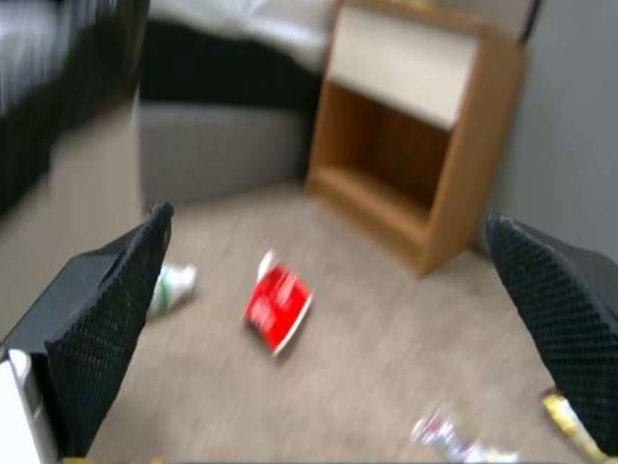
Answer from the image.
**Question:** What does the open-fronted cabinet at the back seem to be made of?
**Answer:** Brown wood or wood-look board

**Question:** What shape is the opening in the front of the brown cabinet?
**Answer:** The opening is roughly rectangular.

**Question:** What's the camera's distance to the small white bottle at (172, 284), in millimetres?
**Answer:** Roughly 554 millimeters.

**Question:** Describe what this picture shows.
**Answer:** A blurry view between two dark gripper fingers shows a beige floor with a few small items scattered on it, including a red and white one, and a small brown cabinet next to a bed.

